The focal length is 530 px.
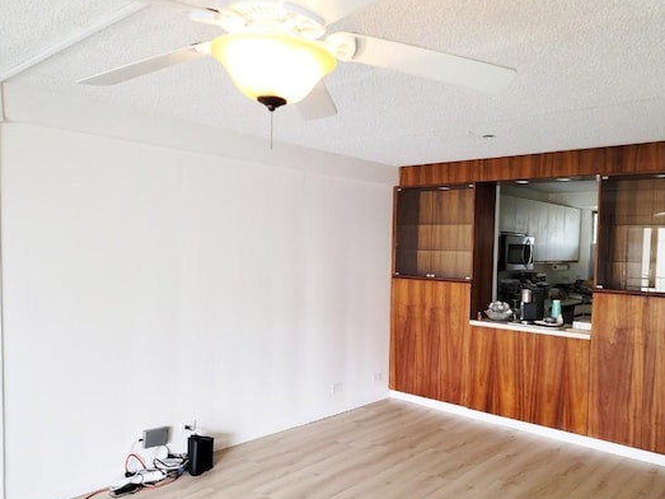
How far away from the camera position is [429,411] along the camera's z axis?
17.1 ft

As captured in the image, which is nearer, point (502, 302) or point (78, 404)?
point (78, 404)

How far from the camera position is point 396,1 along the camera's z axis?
185cm

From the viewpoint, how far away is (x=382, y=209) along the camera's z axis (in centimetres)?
554

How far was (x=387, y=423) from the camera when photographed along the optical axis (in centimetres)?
485

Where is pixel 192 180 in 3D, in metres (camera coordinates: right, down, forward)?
(-1.01, -0.50, 3.90)

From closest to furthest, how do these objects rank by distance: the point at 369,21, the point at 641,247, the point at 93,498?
1. the point at 369,21
2. the point at 93,498
3. the point at 641,247

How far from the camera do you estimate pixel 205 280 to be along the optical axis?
399cm

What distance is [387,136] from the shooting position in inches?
160

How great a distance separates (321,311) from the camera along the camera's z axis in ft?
16.1

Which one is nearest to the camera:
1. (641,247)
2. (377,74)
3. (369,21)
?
(369,21)

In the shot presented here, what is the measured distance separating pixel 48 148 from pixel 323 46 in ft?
7.68

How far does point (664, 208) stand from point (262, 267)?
314cm

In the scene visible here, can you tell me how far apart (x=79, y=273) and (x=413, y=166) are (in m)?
3.38

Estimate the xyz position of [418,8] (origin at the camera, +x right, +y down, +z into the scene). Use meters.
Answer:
(0.30, -0.84, 1.89)

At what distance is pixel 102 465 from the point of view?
3425 millimetres

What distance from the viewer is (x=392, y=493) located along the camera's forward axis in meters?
3.45

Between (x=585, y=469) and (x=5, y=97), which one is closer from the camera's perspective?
(x=5, y=97)

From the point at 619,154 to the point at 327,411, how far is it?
3.33 meters

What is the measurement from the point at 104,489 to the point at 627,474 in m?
3.62

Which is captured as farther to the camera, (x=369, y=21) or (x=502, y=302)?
(x=502, y=302)

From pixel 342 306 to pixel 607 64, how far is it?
128 inches

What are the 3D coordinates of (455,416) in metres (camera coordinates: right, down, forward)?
(1.18, 1.61, 5.05)
